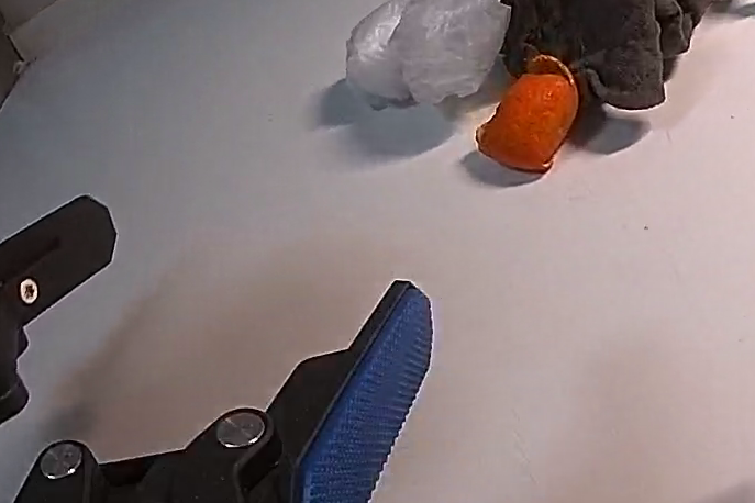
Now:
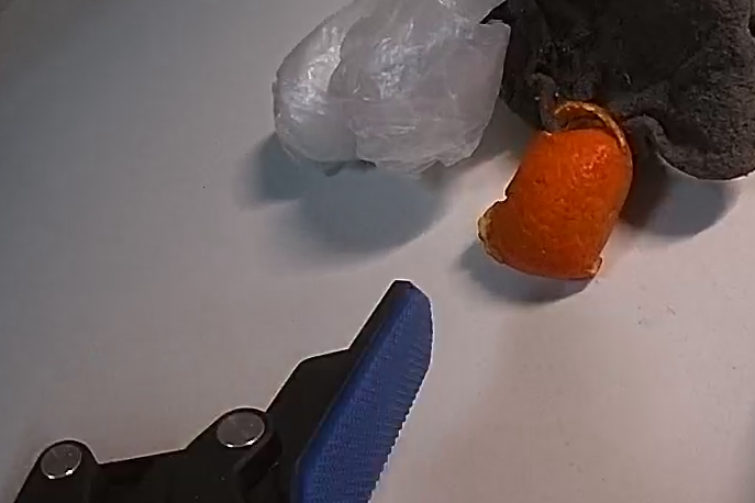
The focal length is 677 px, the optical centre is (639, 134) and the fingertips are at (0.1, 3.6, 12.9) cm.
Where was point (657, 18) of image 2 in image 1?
[601, 7]
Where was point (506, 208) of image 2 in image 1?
[494, 120]
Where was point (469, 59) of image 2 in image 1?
[484, 22]
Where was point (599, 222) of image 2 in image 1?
[552, 128]
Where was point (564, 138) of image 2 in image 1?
[536, 77]
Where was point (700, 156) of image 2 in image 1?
[619, 93]
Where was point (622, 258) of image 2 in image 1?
[566, 162]
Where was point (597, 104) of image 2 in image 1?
[560, 60]
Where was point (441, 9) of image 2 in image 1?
out of view
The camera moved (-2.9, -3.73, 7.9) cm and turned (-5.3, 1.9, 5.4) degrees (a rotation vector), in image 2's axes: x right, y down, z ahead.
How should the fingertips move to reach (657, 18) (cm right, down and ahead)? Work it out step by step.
Match in image 1: (601, 7)
Lens distortion: small
With the camera's turn undone = (601, 7) rotated by (5.3, -1.9, -5.4) degrees = (562, -54)
Shift in x = 562 - 657 = -95 px
Pixels from centre = 562 - 639 = -77 px
Depth = (focal length * move right - pixels from centre * move ahead) / shift = (677 * (-2.9) - (-77) * 7.9) / (-95) = (-1963.3 - (-608.3)) / (-95) = -1355 / (-95) = 14.3 cm
Right of the camera = (x - centre x) * depth / focal length = (657 - 639) * 14.3 / 677 = 0.4 cm
Down from the camera = (y - centre y) * depth / focal length = (18 - 134) * 14.3 / 677 = -2.5 cm
Offset = (right, down, depth) - fingertips = (0.4, -2.5, 14.3) - (0.1, 3.6, 12.9) = (0.3, -6.1, 1.4) cm
Between the fingers? no
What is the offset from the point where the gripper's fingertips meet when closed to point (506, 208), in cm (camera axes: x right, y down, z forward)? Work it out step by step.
Match in image 1: (494, 120)
Lens distortion: small
With the camera's turn undone = (494, 120) rotated by (5.3, -1.9, -5.4) degrees = (466, 72)
Shift in y = 72 - 208 = -136 px
Pixels from centre = 72 - 134 = -62 px
Depth = (focal length * move down - pixels from centre * move ahead) / shift = (677 * (-3.73) - (-62) * 7.9) / (-136) = (-2525.21 - (-489.8)) / (-136) = -2035.41 / (-136) = 15.0 cm
Right of the camera = (x - centre x) * depth / focal length = (506 - 639) * 15.0 / 677 = -2.9 cm
Down from the camera = (y - centre y) * depth / focal length = (208 - 134) * 15.0 / 677 = 1.6 cm
Offset = (right, down, depth) - fingertips = (-2.9, 1.6, 15.0) - (0.1, 3.6, 12.9) = (-3.0, -2.0, 2.1) cm
Between the fingers? no
